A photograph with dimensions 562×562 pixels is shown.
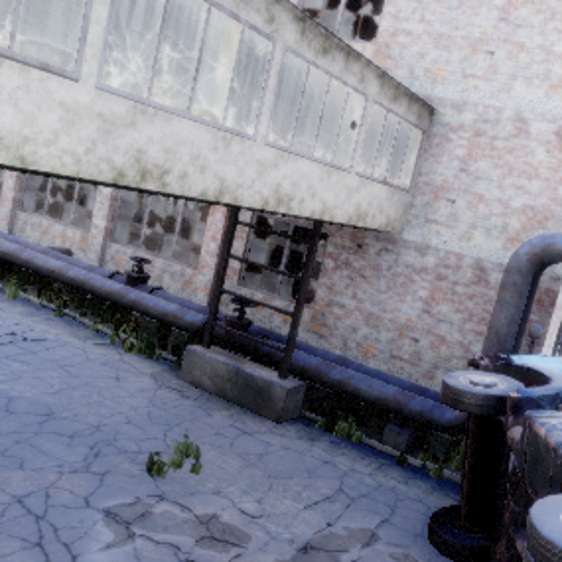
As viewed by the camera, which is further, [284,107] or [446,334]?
[284,107]

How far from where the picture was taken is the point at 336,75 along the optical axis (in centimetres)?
1116

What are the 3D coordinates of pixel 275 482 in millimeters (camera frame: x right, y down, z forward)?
(-52, 3476, 10928)

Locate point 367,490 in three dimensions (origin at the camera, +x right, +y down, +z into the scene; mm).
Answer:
(1616, 3800, 11273)

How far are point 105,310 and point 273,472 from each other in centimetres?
954

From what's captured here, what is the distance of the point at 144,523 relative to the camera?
9.00 meters

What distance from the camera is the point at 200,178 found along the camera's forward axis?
9.05 m

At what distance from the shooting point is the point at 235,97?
1803cm

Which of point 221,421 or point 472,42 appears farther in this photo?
point 472,42

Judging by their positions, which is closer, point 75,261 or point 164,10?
point 164,10

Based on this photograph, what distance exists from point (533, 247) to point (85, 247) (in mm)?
14884

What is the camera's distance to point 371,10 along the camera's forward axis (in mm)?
21595

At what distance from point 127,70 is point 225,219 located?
5.96 m

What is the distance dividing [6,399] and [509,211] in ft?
36.2

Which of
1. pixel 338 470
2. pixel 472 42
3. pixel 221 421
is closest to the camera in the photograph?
pixel 338 470

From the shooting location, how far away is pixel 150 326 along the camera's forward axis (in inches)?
762

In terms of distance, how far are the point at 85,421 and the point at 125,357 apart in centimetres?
408

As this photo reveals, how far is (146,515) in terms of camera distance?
921 centimetres

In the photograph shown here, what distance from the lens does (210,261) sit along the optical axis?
18552mm

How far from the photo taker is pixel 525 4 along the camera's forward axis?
1383cm

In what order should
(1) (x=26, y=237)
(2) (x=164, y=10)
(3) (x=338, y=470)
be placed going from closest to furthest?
(2) (x=164, y=10) → (3) (x=338, y=470) → (1) (x=26, y=237)

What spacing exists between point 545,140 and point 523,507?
354 inches

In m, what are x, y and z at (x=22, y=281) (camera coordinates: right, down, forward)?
(-7.58, 0.01, 20.17)
